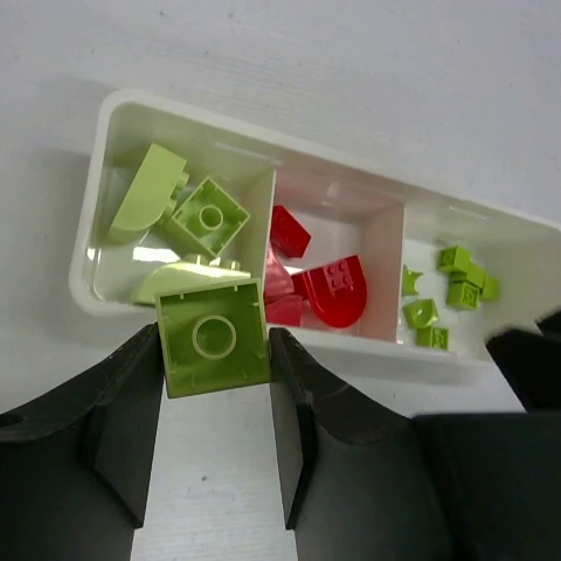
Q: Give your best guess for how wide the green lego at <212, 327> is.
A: It measures about 3.1 cm.
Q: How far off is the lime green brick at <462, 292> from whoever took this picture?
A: The camera is 31.6 cm from the lime green brick at <462, 292>.
